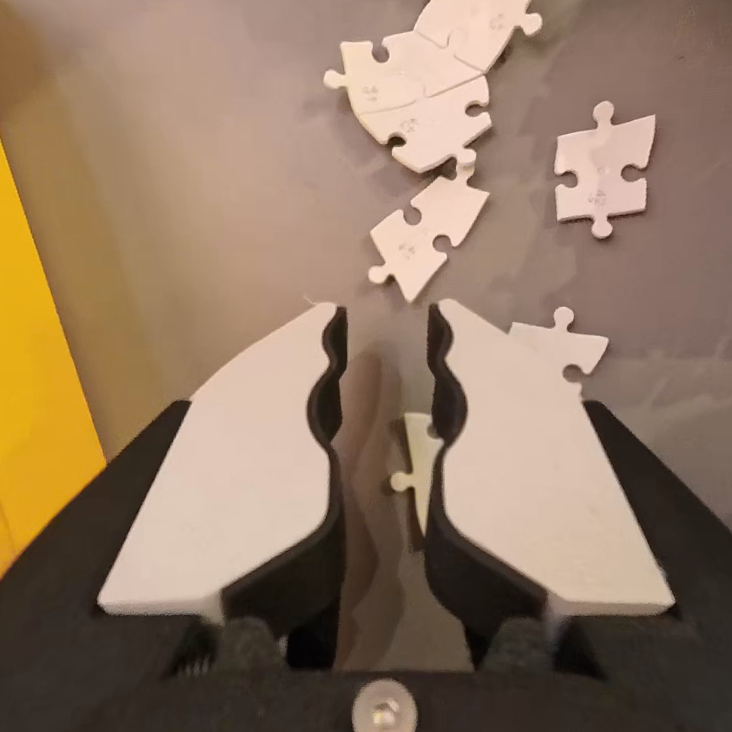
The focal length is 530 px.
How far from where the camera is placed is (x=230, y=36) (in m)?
0.167

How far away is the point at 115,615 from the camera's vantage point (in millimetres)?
64

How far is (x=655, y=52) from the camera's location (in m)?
0.152

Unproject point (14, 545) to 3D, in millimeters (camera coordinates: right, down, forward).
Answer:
(-78, 39, 123)

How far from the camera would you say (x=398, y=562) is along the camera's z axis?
0.537 ft

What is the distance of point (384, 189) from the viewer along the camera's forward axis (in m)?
0.162

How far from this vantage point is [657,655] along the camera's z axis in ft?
0.187

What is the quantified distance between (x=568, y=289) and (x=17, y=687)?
0.150 metres

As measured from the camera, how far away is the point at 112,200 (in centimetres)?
17.2

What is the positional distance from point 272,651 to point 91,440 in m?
0.132

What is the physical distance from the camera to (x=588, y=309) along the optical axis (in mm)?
156

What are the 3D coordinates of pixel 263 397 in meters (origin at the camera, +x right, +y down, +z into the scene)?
(-0.018, 0.005, 0.095)

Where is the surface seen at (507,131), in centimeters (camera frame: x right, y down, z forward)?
(4.4, -7.3, 15.8)

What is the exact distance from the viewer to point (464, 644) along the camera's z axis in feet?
0.531
